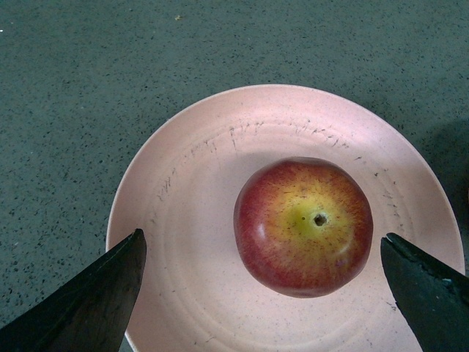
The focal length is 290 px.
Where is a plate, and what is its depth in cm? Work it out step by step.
Pixel: (201, 302)
Endpoints: (110, 218), (454, 218)
Size in pixels = 454 - 110 = 344 px
Physical size ≈ 22.0 cm
Distance from the camera = focal length × physical size / size in pixels = 290 × 22.0 / 344 = 18.5 cm
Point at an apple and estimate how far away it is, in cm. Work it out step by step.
Pixel: (303, 220)
Endpoints: (303, 157), (303, 297)
Size in pixels = 297 - 157 = 140 px
Physical size ≈ 7.3 cm
Distance from the camera = focal length × physical size / size in pixels = 290 × 7.3 / 140 = 15.1 cm
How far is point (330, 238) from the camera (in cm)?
13.7
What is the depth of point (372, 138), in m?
0.220
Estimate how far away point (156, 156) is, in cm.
21.7
